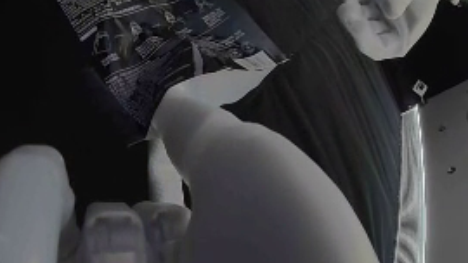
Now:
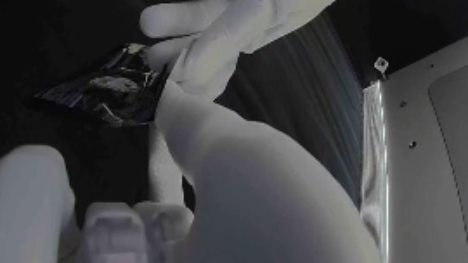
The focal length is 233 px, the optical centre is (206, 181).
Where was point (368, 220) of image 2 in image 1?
[404, 245]
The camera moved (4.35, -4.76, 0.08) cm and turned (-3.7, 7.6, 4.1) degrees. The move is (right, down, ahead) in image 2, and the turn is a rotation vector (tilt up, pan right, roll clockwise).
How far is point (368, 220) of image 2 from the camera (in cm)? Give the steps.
In image 1: (404, 245)
Lens distortion: too large to triangulate
Depth ≈ 139.2 cm
